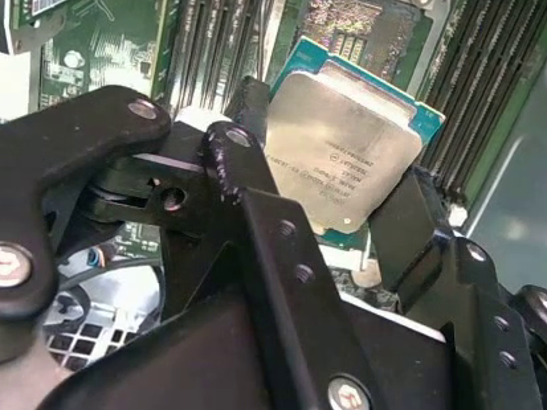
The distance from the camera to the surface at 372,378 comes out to 0.068 m.
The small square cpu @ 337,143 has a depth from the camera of 0.143 m.
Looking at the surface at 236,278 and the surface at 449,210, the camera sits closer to the surface at 236,278.
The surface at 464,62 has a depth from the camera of 0.239 m.
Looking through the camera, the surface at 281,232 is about 0.085 m away.
